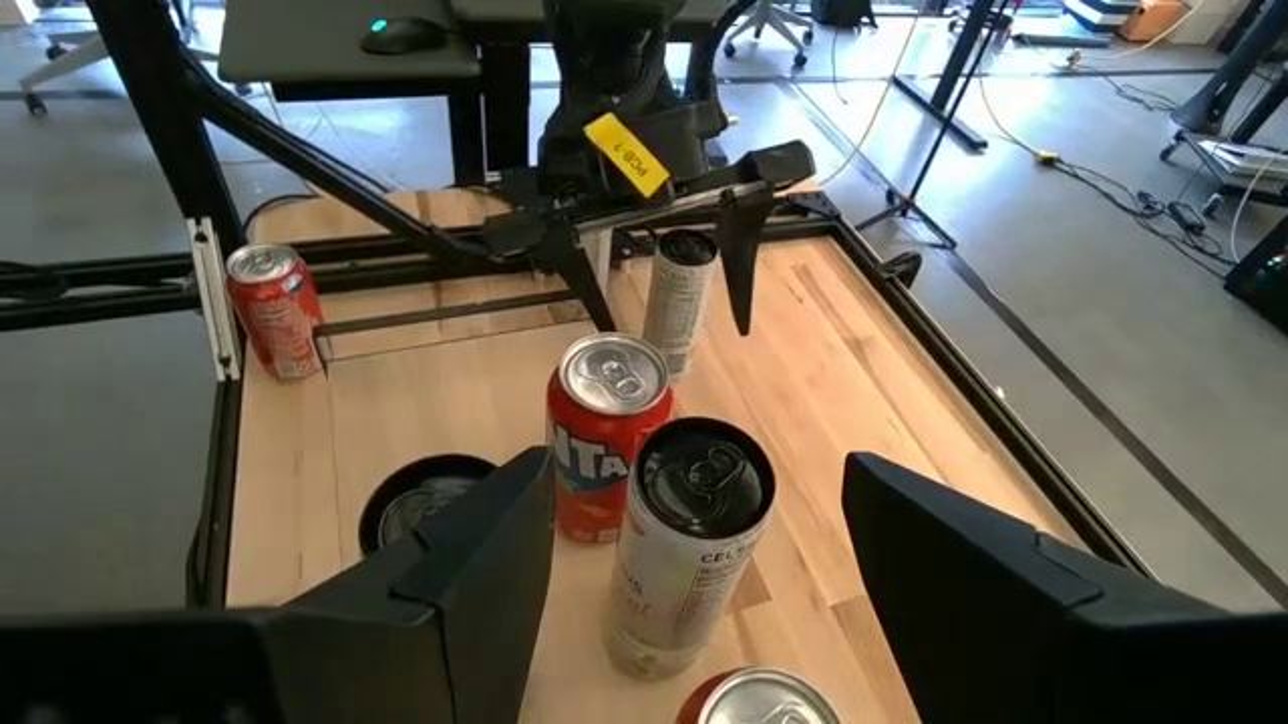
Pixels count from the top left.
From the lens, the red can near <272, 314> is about 0.561 m away.
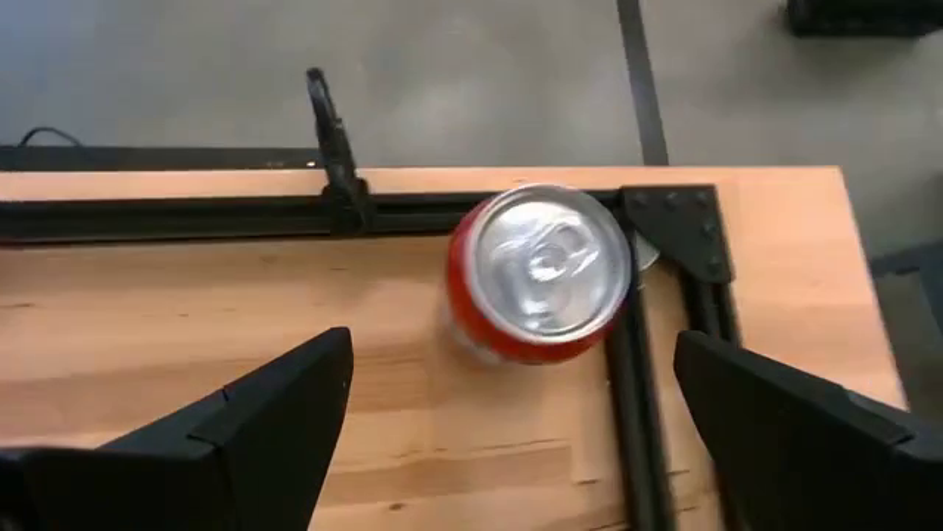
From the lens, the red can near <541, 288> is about 0.218 m away.
